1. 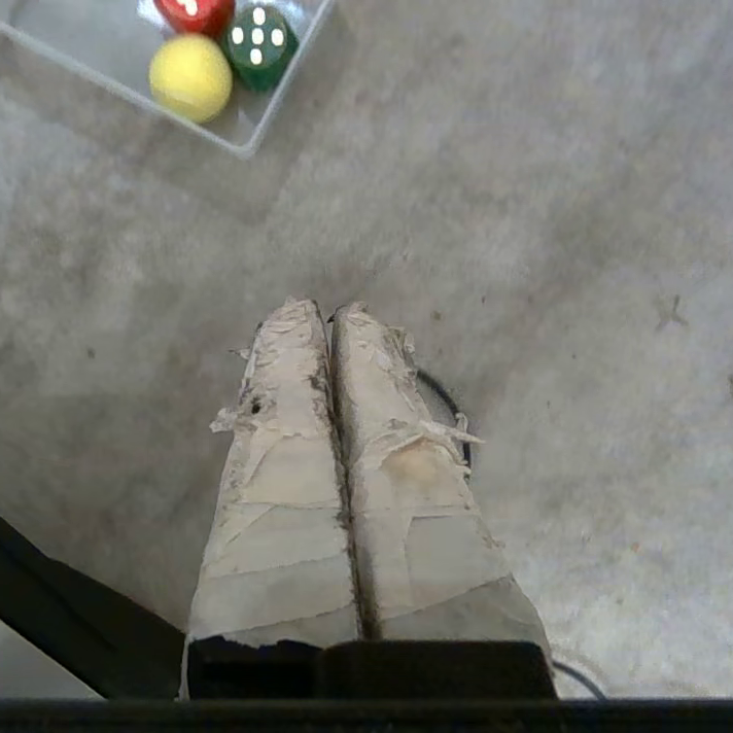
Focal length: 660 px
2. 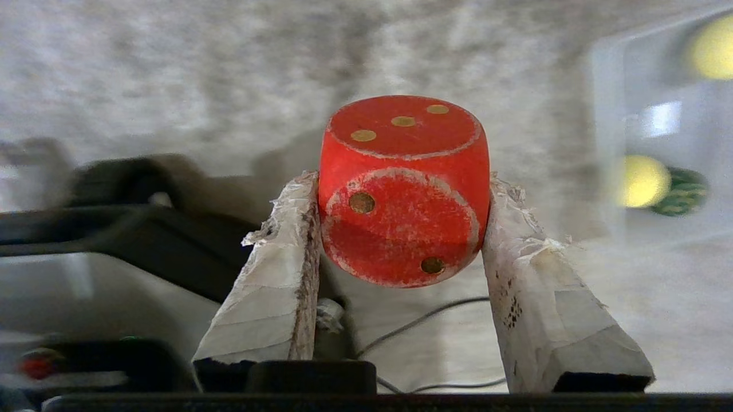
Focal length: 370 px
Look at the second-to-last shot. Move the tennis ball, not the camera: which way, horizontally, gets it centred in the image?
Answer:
right
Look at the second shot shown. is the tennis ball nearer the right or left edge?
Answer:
right
